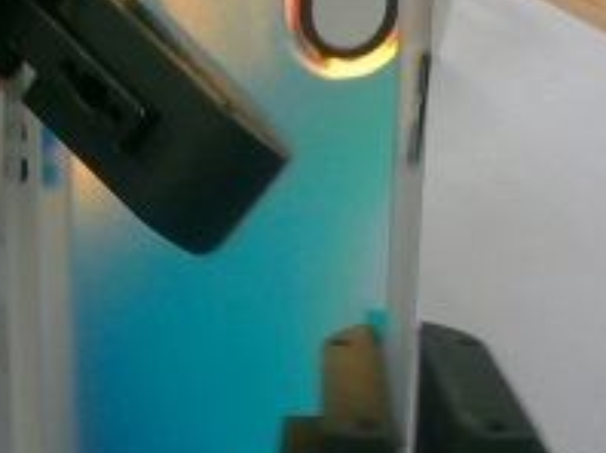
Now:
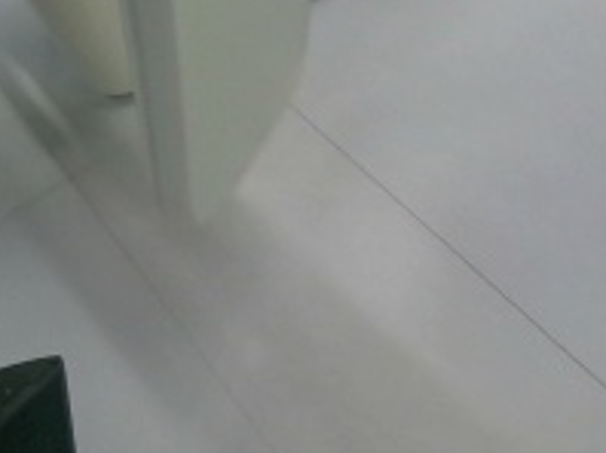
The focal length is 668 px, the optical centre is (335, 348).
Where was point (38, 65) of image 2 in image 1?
out of view
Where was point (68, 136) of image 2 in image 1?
out of view
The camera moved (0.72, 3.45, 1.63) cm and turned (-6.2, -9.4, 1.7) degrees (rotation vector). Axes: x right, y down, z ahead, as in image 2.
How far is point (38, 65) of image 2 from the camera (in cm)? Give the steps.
Match in image 1: out of view, so can't triangulate
Estimated depth ~ 32.1 cm
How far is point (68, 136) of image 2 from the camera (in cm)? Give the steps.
Match in image 1: out of view, so can't triangulate
Estimated depth ~ 29.4 cm
